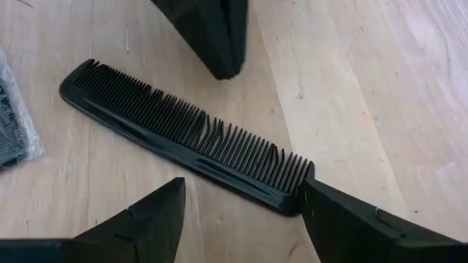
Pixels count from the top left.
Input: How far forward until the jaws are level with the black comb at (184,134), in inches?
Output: around 0.7 inches
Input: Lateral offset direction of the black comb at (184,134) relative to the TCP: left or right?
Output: left
